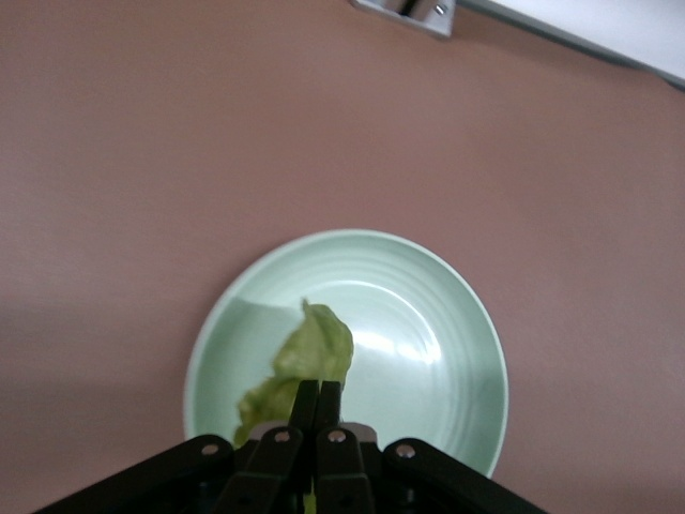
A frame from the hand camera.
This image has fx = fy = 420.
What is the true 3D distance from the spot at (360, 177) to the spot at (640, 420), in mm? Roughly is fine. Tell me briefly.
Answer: Approximately 290 millimeters.
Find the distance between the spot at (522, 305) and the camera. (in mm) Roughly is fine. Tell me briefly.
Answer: Depth: 311 millimeters.
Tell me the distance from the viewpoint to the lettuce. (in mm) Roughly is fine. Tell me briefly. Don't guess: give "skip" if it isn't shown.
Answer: The camera is 168 millimeters from the lettuce.
